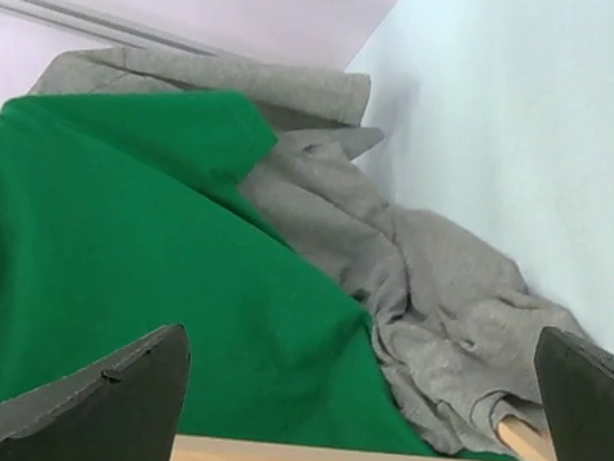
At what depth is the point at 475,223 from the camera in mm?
538

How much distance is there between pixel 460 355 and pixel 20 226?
0.35 m

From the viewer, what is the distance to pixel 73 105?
0.58m

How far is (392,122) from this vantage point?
0.78m

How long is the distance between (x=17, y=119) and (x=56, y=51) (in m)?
0.45

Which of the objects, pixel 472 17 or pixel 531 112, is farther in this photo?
pixel 472 17

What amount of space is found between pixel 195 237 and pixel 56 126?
158mm

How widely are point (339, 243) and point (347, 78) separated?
0.617ft

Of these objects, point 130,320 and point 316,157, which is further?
point 316,157

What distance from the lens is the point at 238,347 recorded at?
0.52 m

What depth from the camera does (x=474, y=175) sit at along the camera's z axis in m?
0.56

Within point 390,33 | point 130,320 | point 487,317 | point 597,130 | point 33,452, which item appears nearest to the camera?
point 33,452

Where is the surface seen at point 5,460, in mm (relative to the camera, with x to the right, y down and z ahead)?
(-39, 30, 79)

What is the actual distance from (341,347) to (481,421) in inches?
7.38

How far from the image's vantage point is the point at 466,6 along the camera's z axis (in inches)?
25.47

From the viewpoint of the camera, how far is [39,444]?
8.7 cm

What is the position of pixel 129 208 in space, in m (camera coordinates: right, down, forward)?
(-0.152, -0.018, 0.542)

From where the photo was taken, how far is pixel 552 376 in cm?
13.2

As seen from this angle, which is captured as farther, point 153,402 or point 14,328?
point 14,328

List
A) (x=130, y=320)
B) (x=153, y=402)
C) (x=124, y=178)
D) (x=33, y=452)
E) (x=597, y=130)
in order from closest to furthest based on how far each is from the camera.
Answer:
(x=33, y=452), (x=153, y=402), (x=597, y=130), (x=130, y=320), (x=124, y=178)

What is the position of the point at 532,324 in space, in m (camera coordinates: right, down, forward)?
(0.161, 0.066, 0.414)

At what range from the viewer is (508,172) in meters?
0.51

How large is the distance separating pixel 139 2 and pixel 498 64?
1.895 feet
